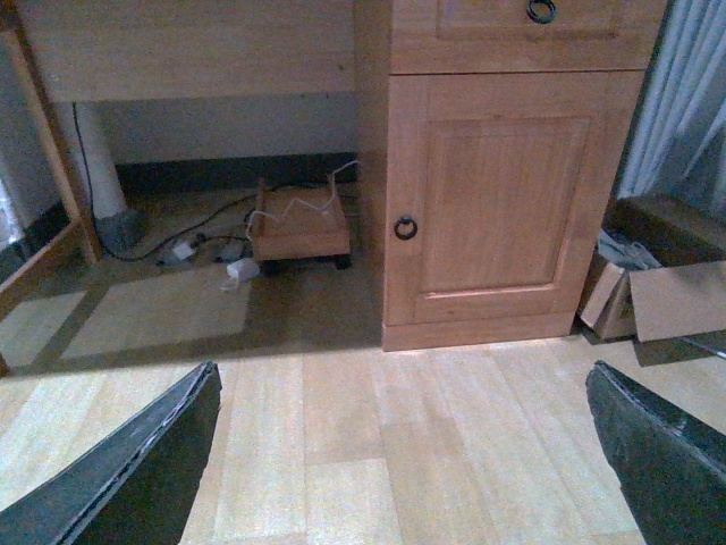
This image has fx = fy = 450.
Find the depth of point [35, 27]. approximately 38.5 inches
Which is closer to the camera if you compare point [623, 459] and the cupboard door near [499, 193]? point [623, 459]
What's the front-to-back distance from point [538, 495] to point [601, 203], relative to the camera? approximately 6.5 inches
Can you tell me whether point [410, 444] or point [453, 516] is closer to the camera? point [453, 516]
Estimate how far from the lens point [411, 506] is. approximately 25.5 inches
